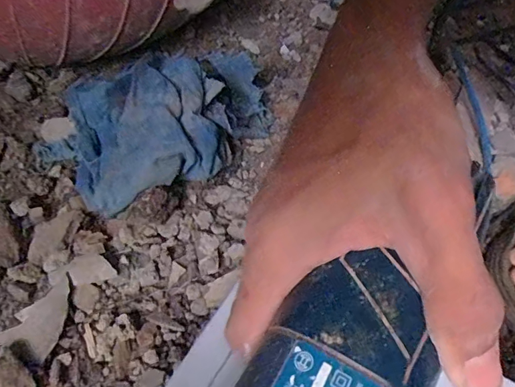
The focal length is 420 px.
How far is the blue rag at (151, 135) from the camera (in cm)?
42.9
